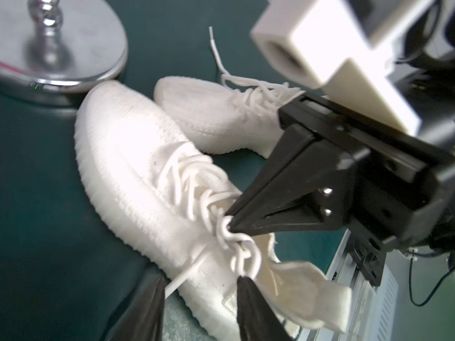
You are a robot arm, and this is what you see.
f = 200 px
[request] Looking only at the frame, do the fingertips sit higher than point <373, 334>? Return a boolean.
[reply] True
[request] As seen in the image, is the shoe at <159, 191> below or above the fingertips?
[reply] Above
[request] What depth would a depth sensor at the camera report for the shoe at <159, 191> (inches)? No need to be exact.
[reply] 6 inches
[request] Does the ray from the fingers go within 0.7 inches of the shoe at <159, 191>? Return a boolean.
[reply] False
